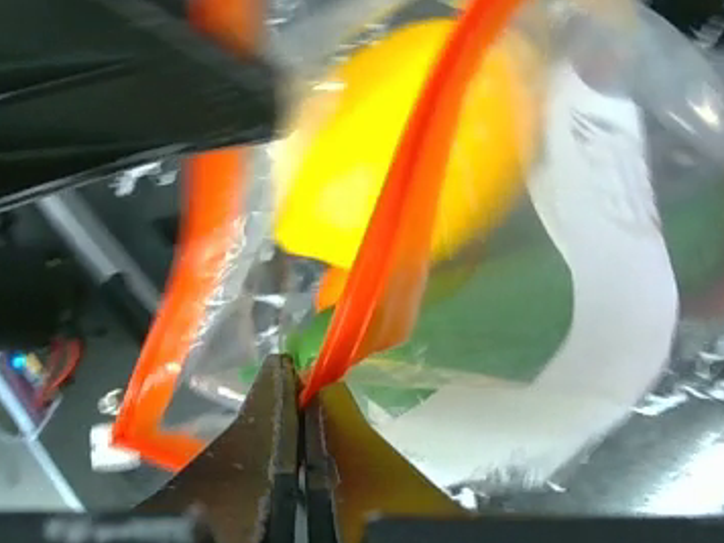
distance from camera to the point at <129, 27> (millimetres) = 149
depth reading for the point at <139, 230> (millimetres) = 448
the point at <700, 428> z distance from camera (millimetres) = 314
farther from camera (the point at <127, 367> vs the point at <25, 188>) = point at <127, 367>
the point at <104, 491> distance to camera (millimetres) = 456
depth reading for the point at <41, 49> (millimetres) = 146
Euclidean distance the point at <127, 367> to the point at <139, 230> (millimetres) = 78
